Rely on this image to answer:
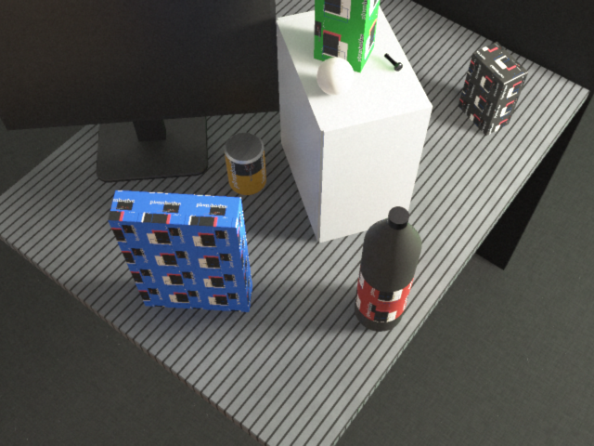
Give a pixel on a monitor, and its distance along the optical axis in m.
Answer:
(123, 72), 1.272 m

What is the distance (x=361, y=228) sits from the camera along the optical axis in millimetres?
1337

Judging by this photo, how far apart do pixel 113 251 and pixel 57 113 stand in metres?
0.28

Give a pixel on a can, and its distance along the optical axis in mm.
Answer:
(245,163), 1304 mm

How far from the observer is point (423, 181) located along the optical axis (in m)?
1.41

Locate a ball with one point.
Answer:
(335,76)

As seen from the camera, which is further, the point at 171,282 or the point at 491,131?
the point at 491,131

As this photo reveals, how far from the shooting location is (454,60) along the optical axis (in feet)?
5.20

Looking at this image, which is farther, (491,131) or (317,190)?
(491,131)

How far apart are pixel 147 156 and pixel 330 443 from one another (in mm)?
671

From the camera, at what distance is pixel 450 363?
6.793ft

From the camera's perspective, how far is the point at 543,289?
2.20m

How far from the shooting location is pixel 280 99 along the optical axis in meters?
1.34

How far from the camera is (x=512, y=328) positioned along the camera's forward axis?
2.13m

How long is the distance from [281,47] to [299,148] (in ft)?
0.59

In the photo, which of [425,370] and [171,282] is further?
[425,370]

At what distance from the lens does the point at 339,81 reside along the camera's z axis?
1055mm

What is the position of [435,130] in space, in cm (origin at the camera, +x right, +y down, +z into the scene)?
(29.1, -19.4, 147.9)

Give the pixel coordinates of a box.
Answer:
[492,87]

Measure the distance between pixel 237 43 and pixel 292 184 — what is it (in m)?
0.31

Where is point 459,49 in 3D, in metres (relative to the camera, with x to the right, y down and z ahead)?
(0.371, -0.395, 1.603)
